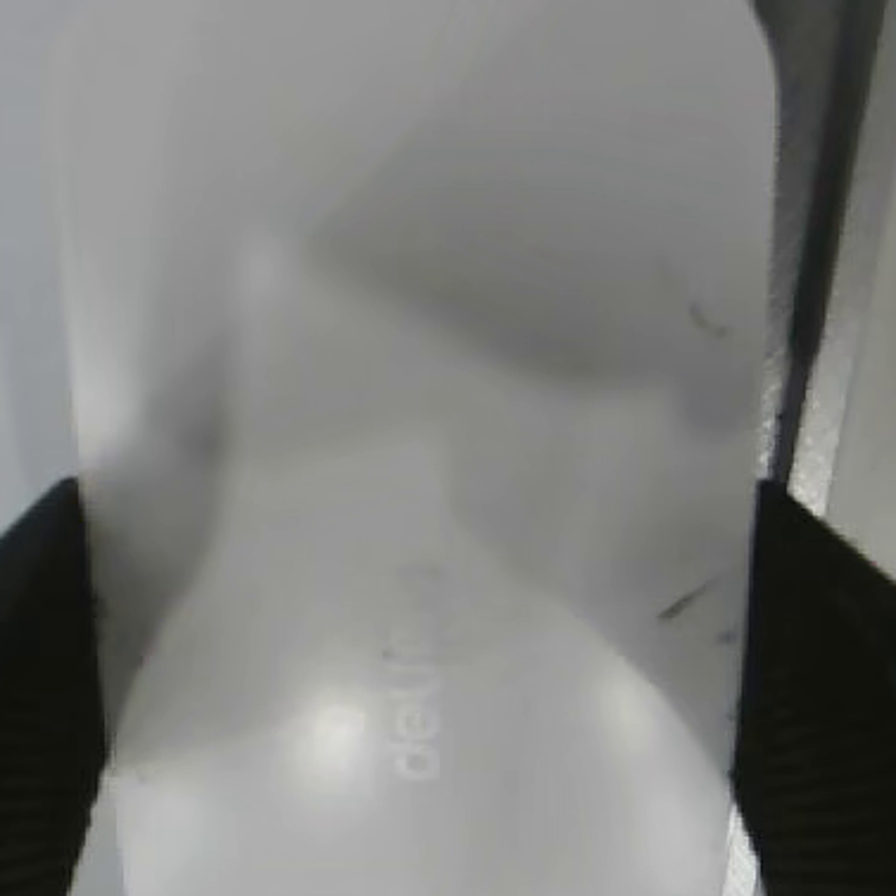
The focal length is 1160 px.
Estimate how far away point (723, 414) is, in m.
0.102
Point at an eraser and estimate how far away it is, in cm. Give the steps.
Location: (421, 307)
Edges: (77, 421), (759, 421)
Apparent size = 759 - 77 = 682 px
Actual size: about 6.0 cm
Depth = focal length * actual size / apparent size = 1160 * 6.0 / 682 = 10.2 cm
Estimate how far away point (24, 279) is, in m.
0.148
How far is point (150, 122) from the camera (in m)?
0.097
